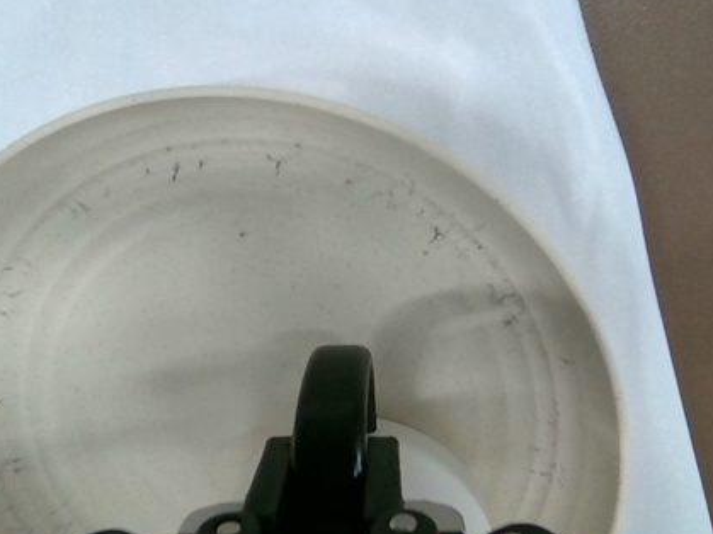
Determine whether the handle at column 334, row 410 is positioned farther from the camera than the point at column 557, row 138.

no

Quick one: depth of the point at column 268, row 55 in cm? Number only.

19.9

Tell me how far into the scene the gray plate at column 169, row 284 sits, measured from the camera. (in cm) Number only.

22.1

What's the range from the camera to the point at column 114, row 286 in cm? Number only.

22.3

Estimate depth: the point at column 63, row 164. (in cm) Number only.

20.3

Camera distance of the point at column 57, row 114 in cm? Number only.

21.3

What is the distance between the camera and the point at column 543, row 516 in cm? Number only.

22.2

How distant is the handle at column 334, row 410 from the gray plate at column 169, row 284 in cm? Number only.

9.7

